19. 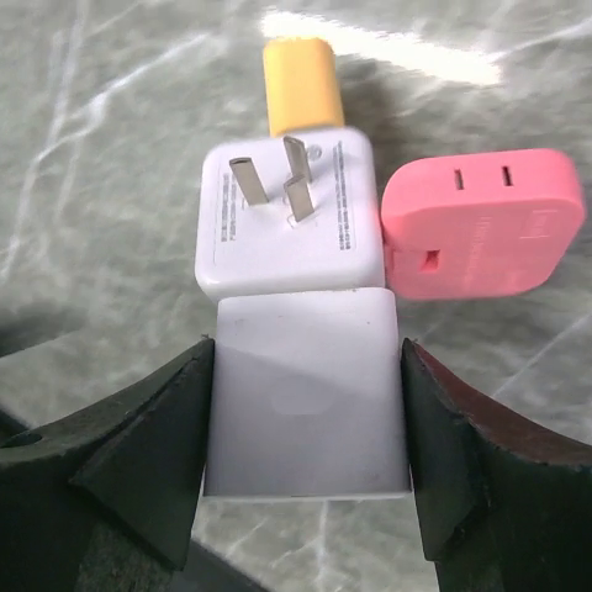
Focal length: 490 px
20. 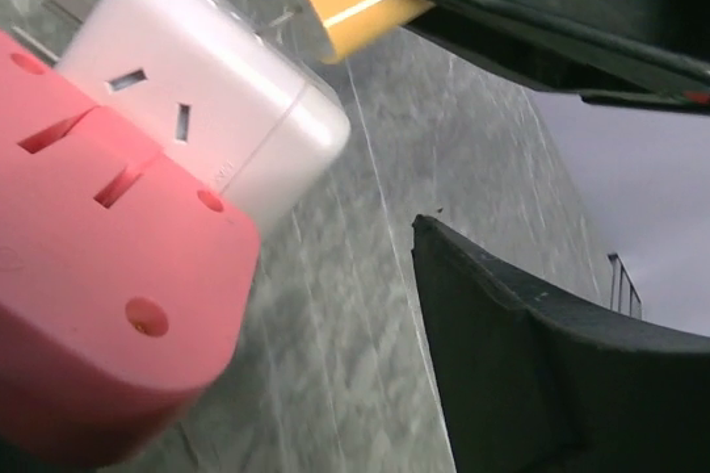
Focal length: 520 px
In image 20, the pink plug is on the left.
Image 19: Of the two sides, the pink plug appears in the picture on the right.
